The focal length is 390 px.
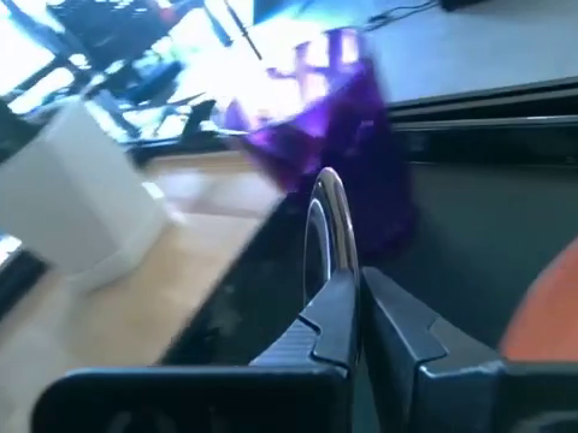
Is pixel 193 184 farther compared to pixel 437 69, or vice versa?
pixel 437 69

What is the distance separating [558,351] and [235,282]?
19.1 centimetres

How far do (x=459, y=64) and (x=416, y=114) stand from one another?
6.685 feet

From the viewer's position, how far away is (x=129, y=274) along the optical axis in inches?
15.54

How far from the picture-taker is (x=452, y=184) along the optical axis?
0.252 m

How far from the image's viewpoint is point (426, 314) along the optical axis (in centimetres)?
7.3

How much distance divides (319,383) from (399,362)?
3.7 cm

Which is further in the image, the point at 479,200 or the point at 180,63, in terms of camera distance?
the point at 180,63

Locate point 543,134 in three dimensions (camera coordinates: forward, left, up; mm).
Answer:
(221, -153, 50)

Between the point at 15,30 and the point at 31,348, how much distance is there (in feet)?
10.167

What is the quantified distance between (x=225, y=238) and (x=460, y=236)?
20.3 cm

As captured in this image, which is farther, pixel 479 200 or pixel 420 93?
pixel 420 93

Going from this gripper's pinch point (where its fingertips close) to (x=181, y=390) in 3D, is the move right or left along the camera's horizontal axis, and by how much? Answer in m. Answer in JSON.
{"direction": "left", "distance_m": 0.029}

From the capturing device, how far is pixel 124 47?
2.179 m

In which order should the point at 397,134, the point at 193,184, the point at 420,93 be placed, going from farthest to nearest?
the point at 420,93 → the point at 193,184 → the point at 397,134

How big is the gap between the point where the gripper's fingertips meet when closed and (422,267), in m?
0.128

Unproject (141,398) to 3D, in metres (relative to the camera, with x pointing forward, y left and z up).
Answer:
(0.036, 0.013, -0.016)

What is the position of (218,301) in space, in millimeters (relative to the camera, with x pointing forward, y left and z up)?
(262, 46, -56)

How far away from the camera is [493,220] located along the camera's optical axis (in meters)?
0.217

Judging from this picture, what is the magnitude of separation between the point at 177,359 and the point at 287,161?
0.141m

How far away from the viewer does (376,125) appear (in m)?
0.197

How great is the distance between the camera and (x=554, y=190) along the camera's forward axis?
209mm

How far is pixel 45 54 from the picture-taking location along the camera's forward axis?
111.43 inches

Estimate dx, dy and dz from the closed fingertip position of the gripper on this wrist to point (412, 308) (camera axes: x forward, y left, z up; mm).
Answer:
(-32, -4, 1)

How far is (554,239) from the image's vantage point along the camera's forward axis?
19.0 cm

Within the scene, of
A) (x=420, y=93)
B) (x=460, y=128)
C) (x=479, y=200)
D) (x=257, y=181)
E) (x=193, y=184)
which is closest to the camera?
(x=479, y=200)

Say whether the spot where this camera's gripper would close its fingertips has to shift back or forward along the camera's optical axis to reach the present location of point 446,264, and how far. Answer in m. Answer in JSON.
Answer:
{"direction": "forward", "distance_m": 0.107}
